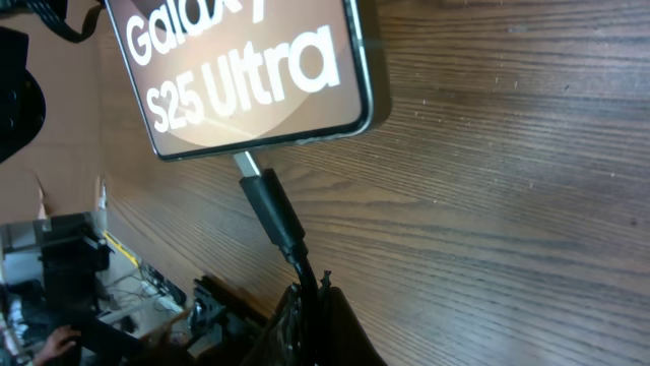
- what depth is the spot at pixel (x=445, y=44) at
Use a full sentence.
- From the viewpoint of this photo, the spot at pixel (x=445, y=44) is 24.8 centimetres away.
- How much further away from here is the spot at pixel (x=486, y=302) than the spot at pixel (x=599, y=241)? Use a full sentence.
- With the spot at pixel (x=599, y=241) set to zero depth, the spot at pixel (x=486, y=302) sits at 4.7 centimetres.
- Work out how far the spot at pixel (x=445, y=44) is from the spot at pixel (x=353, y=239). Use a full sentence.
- The straight-line distance between the spot at pixel (x=445, y=44) and the spot at pixel (x=353, y=239) is 18.7 centimetres.
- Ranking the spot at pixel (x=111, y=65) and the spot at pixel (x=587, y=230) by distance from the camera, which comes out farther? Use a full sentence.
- Of the spot at pixel (x=111, y=65) and the spot at pixel (x=587, y=230), the one sitting further away is the spot at pixel (x=111, y=65).
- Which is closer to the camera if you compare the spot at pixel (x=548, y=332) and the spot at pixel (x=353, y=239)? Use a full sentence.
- In the comparison between the spot at pixel (x=548, y=332) and the spot at pixel (x=353, y=239), the closer to the camera is the spot at pixel (x=548, y=332).
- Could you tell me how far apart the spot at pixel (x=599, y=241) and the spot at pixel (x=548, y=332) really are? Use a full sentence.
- The straight-line distance between the spot at pixel (x=599, y=241) and the spot at pixel (x=548, y=332) is 7.4 centimetres.
